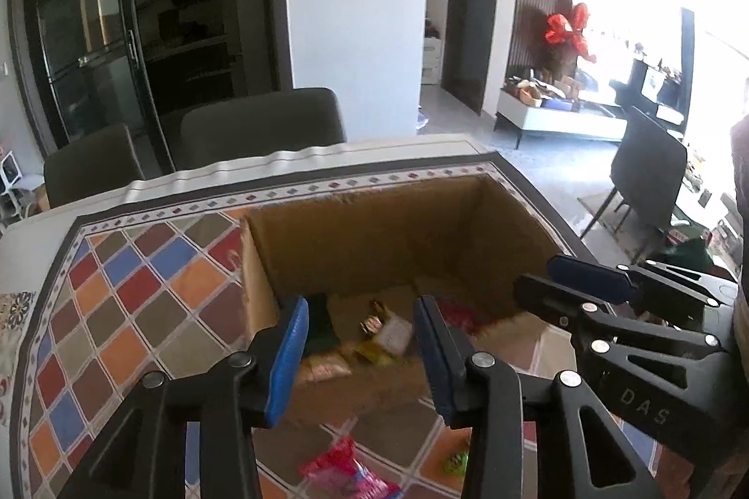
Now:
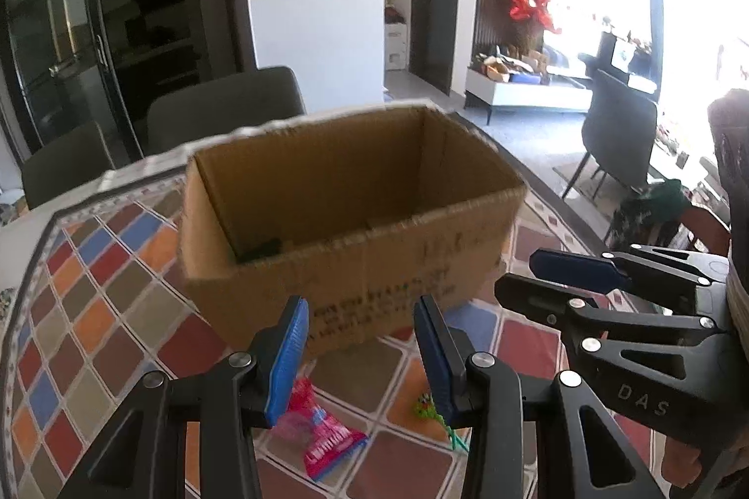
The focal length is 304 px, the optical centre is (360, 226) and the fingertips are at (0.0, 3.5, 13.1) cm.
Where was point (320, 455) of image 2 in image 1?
out of view
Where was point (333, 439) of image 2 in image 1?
[372, 492]
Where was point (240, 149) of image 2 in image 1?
[296, 210]
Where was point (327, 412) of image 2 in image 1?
[368, 469]
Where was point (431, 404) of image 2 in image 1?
[463, 464]
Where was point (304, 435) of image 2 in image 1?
[345, 488]
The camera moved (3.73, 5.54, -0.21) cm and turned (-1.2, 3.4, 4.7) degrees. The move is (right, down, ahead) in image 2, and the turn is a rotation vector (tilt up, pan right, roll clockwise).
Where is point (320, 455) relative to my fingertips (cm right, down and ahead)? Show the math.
Match in image 1: out of view, so can't triangulate
Estimated depth ≈ 17.4 cm
Right of the camera ≈ -3.0 cm
Down from the camera ≈ 16.7 cm
Offset = (right, down, depth) − fingertips = (-3.0, 16.7, 17.4) − (0.0, 3.5, 13.1) = (-3.0, 13.2, 4.3) cm
Is that point where the fingertips would close? no
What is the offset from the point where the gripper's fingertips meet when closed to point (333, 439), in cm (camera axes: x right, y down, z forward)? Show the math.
Match in image 1: (372, 492)
Lens distortion: too large to triangulate
Estimated depth ≈ 18.6 cm
Right of the camera ≈ -2.0 cm
Down from the camera ≈ 16.0 cm
Offset = (right, down, depth) − fingertips = (-2.0, 16.0, 18.6) − (0.0, 3.5, 13.1) = (-2.0, 12.5, 5.5) cm
Is that point where the fingertips would close? no
